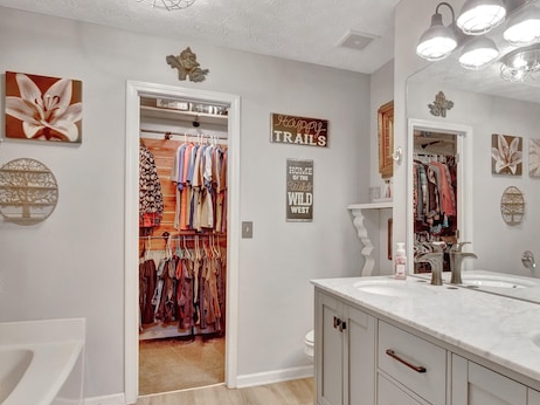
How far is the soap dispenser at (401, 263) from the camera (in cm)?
205.9
